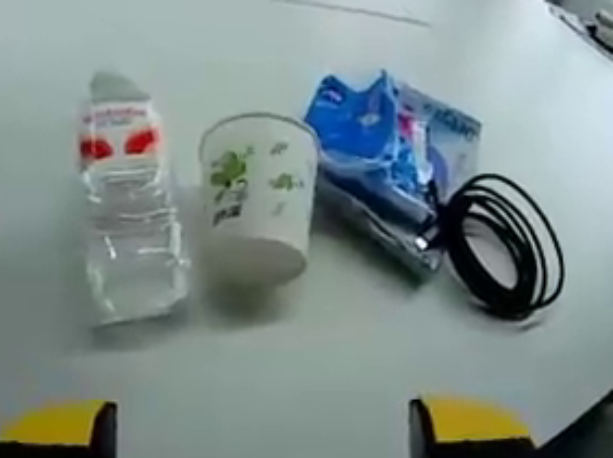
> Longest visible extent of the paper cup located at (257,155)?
It measures roughly 94 millimeters.
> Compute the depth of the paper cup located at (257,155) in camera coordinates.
About 239 millimeters.
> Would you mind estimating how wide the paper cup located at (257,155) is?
Looks like 56 millimeters.
